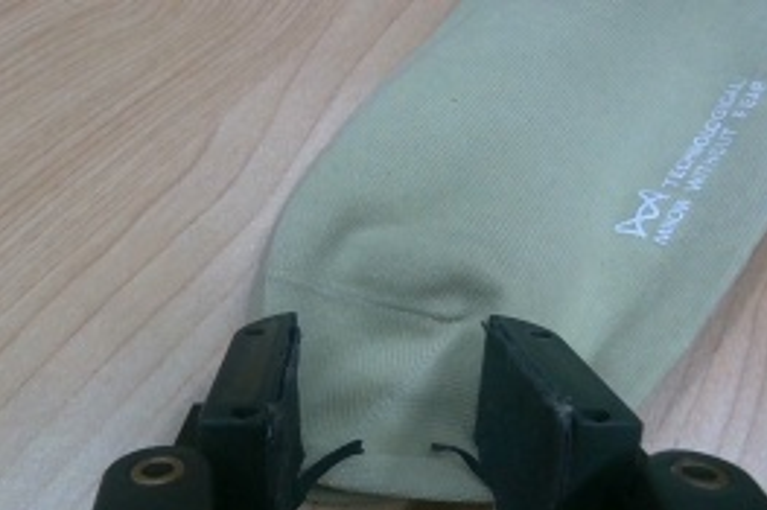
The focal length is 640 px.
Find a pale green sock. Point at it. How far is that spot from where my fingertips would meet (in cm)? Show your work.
Where the fingertips would meet: pixel (386, 392), depth ≈ 11.4 cm
Pale green sock: pixel (549, 185), depth ≈ 11.5 cm
Ahead = object depth - fingertip depth = 11.5 - 11.4 = 0.1 cm
Right of the fingertips ≈ 3.0 cm
Down from the fingertips ≈ -3.8 cm
Straight-line distance = sqrt(ahead^2 + right^2 + down^2) = sqrt(0.1^2 + 3.0^2 + (-3.8)^2) = 4.8 cm
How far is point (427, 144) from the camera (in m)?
0.120
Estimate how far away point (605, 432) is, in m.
0.069
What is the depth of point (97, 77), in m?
0.148
